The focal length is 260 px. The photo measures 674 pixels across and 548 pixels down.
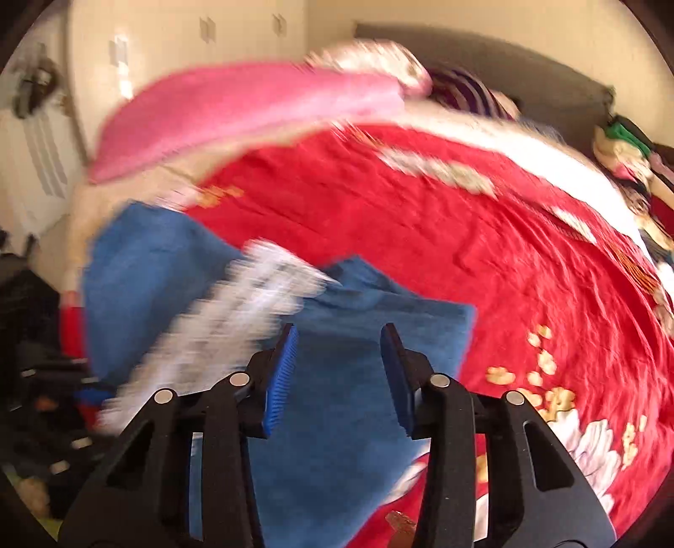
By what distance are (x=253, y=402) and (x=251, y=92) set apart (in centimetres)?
72.5

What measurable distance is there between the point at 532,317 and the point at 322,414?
7.87 inches

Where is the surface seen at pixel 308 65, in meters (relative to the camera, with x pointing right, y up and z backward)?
(-0.124, 0.889, -0.877)

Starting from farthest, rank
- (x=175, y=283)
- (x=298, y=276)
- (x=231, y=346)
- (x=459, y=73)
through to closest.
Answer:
(x=459, y=73) > (x=175, y=283) > (x=298, y=276) > (x=231, y=346)

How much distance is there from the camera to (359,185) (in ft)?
1.036

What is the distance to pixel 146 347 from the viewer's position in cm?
15.9

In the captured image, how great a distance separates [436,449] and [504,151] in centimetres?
81.0

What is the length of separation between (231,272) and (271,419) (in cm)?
14.2

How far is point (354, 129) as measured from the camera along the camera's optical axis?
537 millimetres

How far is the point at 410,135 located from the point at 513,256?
40.8 cm

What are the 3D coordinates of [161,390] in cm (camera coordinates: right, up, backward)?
(-5.9, -4.1, -6.5)

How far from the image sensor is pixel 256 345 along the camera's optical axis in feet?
0.466

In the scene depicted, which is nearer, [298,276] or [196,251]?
[298,276]

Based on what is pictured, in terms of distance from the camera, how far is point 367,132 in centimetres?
52.2

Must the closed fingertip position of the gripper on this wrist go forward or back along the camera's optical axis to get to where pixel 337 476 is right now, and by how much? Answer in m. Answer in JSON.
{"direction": "back", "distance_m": 0.027}

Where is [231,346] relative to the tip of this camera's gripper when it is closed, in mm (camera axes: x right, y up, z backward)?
(-64, -10, -13)

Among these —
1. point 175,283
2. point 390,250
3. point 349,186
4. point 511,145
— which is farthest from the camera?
point 511,145

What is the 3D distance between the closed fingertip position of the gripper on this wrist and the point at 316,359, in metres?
0.022

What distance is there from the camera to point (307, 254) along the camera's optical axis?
0.237 meters

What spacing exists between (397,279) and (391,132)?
1.476 feet

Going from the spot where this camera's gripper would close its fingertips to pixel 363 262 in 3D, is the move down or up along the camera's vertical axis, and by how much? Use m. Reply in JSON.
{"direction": "up", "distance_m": 0.041}

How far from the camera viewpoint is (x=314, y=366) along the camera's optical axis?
137mm

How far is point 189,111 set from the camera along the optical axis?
0.483m

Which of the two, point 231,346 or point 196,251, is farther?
point 196,251

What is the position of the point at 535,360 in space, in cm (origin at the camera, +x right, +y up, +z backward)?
(16.2, -7.4, -15.6)

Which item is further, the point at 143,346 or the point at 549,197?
the point at 549,197

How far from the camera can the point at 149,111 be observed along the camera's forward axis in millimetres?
462
